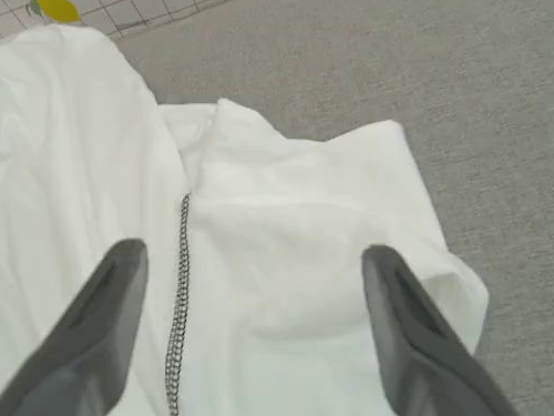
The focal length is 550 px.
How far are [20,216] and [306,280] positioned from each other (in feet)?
0.627

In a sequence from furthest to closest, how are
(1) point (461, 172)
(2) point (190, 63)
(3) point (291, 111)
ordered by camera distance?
1. (2) point (190, 63)
2. (3) point (291, 111)
3. (1) point (461, 172)

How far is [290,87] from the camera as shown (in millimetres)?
344

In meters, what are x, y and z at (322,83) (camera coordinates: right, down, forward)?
(0.028, -0.076, 0.337)

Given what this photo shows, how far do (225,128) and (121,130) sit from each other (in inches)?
3.37

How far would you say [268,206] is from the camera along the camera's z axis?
0.263 m

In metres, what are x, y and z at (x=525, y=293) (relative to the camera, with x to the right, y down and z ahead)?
(0.107, 0.037, 0.244)

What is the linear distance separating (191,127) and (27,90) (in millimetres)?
134

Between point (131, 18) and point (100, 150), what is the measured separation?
2.231 ft

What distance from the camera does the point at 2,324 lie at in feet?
0.946

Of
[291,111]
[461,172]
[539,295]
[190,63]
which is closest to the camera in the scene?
[539,295]

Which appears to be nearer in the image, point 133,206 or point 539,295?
point 539,295

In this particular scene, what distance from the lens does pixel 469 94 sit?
12.11 inches

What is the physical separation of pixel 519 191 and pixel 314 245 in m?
0.103

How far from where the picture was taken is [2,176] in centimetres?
35.4

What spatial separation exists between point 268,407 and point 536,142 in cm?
18.4

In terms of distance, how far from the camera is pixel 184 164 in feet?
1.029

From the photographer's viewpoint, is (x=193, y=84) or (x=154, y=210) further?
(x=193, y=84)

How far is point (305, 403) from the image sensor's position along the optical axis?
0.226 m

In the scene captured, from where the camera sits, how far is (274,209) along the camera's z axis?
26.2cm

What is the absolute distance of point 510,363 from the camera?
23.1cm

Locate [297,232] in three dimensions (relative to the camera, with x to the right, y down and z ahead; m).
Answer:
(0.010, 0.011, 0.255)

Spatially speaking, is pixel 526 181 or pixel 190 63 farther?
pixel 190 63
